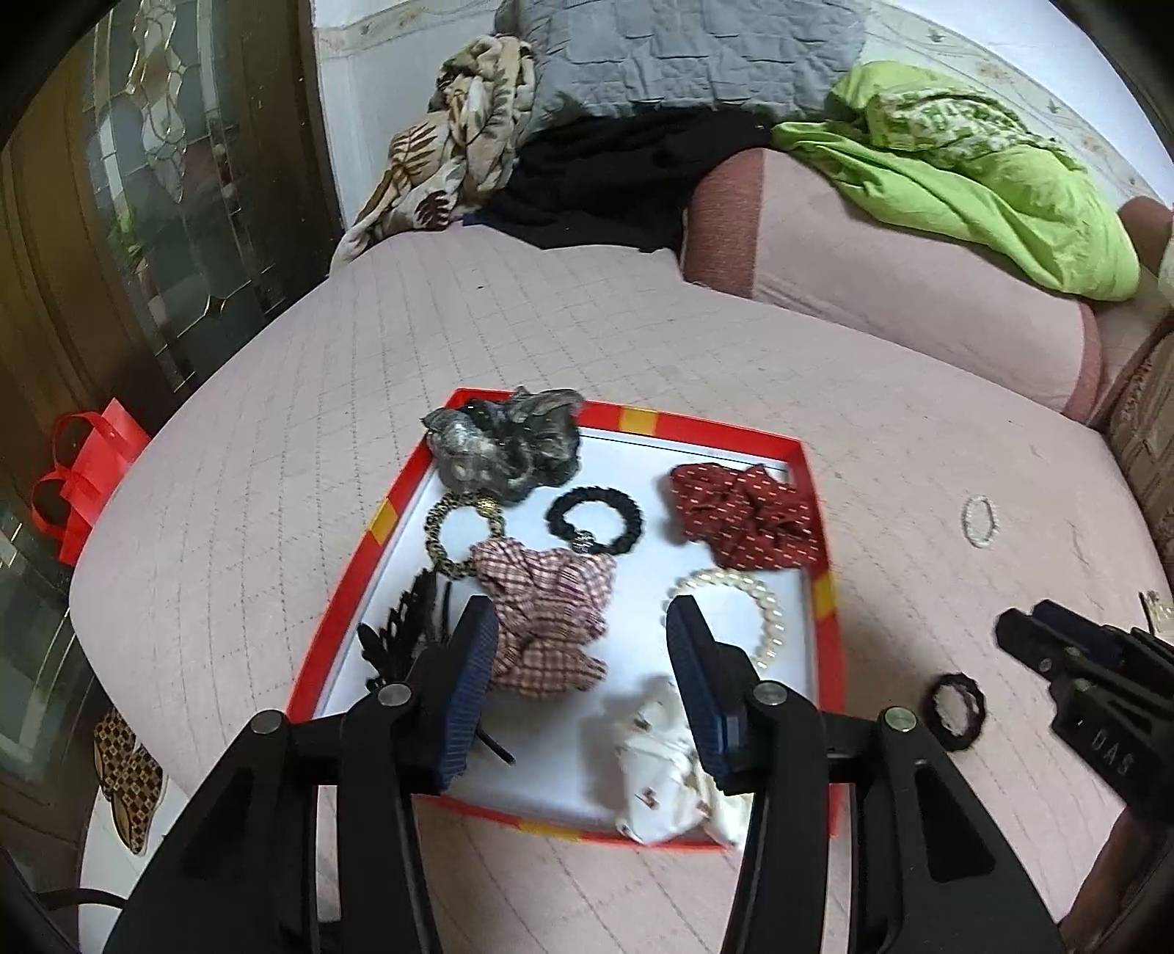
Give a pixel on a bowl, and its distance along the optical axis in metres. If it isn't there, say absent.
absent

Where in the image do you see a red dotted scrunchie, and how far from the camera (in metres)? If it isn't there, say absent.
(750, 514), 0.27 meters

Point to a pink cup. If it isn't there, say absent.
absent

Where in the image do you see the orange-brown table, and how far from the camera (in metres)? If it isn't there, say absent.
absent

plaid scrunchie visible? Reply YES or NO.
YES

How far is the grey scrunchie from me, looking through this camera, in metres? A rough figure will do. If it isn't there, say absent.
0.27

